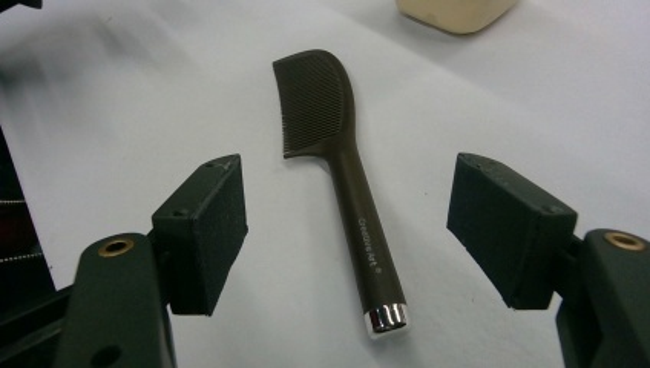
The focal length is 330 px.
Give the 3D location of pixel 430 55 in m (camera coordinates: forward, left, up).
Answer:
(0.243, -0.077, 0.094)

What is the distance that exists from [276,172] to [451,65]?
145 mm

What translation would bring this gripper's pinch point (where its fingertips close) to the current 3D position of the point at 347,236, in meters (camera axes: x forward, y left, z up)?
(0.051, -0.002, -0.019)

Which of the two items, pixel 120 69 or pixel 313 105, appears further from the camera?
pixel 120 69

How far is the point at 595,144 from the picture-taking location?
0.182 m

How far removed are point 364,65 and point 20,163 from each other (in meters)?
0.273

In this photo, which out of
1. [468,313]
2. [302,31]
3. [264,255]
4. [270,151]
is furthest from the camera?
[302,31]

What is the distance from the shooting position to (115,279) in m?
0.061

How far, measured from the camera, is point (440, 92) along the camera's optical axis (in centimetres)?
22.2

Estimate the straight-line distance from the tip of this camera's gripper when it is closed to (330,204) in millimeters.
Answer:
77

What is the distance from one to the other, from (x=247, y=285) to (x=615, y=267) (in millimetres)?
149

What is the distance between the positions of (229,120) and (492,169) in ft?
0.634

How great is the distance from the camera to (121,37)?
0.331m

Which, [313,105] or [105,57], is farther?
[105,57]

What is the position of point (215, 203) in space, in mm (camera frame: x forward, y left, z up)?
(81, 26, -5)

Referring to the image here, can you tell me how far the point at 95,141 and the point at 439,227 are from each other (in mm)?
254

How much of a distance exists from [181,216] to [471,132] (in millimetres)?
180

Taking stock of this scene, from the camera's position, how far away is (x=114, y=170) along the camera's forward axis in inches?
9.16

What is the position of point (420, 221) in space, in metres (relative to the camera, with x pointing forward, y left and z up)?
(0.175, -0.051, -0.020)

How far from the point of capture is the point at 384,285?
0.454ft

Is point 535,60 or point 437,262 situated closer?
point 437,262

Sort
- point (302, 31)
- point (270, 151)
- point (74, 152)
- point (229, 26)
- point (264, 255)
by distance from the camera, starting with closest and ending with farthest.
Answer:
point (264, 255)
point (270, 151)
point (74, 152)
point (302, 31)
point (229, 26)

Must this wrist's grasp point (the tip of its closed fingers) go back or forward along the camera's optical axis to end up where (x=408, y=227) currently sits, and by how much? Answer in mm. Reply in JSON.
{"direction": "forward", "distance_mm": 62}

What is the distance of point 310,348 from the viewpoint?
0.150 m

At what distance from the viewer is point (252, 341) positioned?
156mm

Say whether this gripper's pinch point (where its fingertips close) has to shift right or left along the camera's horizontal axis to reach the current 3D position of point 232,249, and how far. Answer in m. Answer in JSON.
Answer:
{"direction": "left", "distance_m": 0.034}

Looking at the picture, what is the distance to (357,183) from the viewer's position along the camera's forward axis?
0.180 metres
